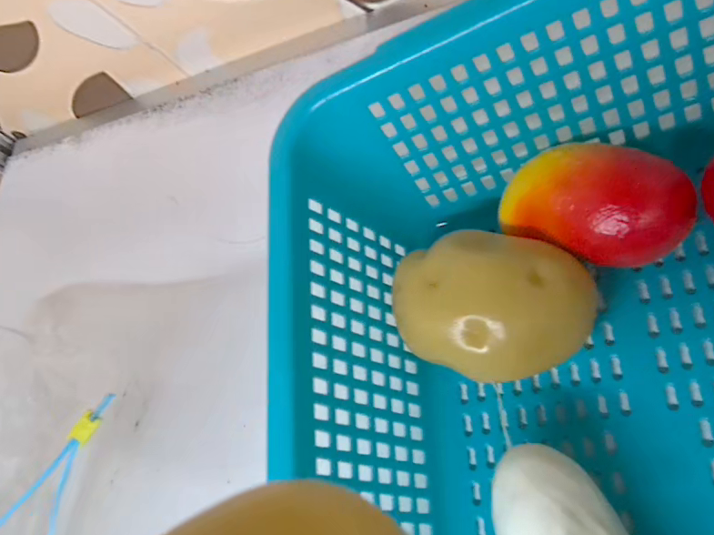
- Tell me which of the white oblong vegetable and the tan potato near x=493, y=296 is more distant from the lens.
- the tan potato
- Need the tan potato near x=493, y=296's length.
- 3.5 in
